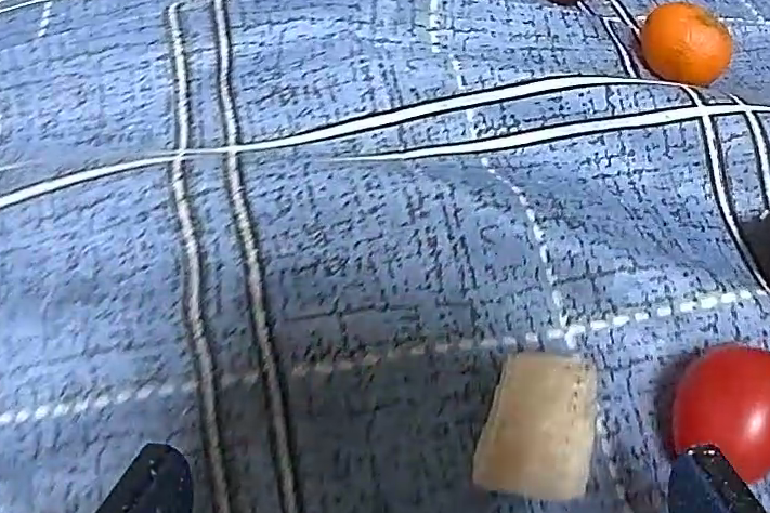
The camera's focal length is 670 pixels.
Prompt: With the gripper at the image centre, which of its sides is less likely to bump the beige chunk, left or right?
Response: left

Prompt: If x increases rightward in the image, is the image x of the tomato near x=739, y=410 minus the image x of the beige chunk positive or negative?
Response: positive

Prompt: Where, left or right, would the tomato near x=739, y=410 be in a left-right mirrored copy of the picture?
Response: left

